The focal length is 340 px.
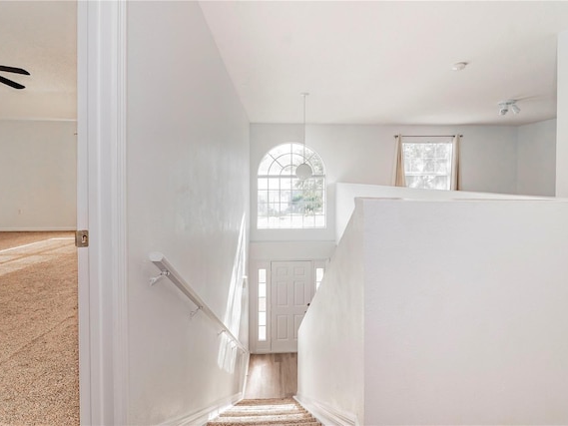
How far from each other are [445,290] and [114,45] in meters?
1.61

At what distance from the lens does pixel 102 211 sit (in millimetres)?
1244

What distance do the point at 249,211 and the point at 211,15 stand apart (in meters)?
4.38

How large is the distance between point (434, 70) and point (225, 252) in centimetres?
315

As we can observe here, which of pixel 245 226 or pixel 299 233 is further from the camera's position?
pixel 299 233

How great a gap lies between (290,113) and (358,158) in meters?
1.95

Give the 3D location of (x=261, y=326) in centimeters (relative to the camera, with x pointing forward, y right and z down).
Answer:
(691, -47, 234)

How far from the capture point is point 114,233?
1.26 metres

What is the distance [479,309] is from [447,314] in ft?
0.46

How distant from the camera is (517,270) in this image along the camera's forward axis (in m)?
1.40

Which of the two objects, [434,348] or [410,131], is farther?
[410,131]

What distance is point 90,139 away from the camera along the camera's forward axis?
4.06 feet

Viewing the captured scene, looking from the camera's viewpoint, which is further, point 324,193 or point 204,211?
point 324,193

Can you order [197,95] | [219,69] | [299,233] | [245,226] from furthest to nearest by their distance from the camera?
[299,233] > [245,226] > [219,69] > [197,95]

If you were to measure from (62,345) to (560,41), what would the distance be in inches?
175

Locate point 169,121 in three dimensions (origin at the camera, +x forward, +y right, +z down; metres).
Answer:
(1.77, -0.60, -0.48)

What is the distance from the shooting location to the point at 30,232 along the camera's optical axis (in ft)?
23.2

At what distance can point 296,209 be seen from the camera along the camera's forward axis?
7215mm

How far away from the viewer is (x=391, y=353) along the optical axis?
4.50ft

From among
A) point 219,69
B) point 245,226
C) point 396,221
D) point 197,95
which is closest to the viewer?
point 396,221

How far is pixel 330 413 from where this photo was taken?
6.64ft

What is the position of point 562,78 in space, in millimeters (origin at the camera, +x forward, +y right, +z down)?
(2722, 2290, -1108)

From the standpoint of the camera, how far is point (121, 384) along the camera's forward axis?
130cm
